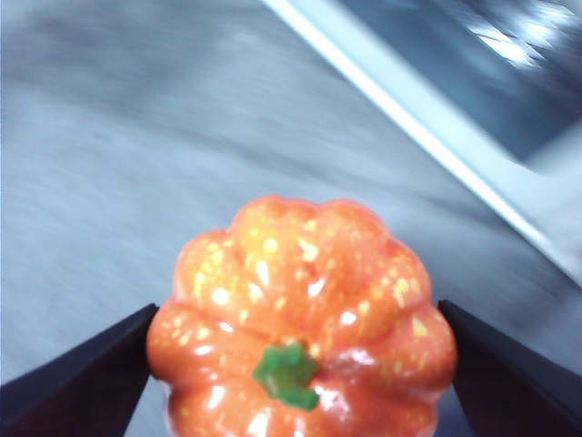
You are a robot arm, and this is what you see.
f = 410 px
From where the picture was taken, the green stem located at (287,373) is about 3.6 inches away.
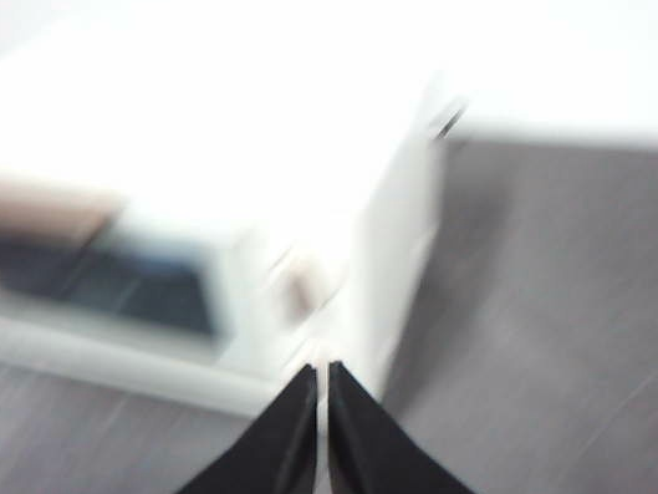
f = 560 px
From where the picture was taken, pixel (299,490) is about 3.6 inches away.
